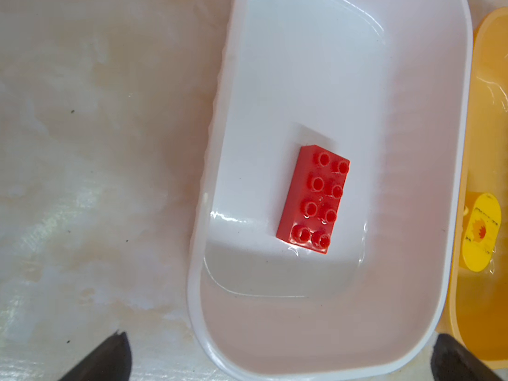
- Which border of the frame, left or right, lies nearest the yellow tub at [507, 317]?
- right
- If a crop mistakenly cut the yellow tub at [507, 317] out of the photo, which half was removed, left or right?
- right
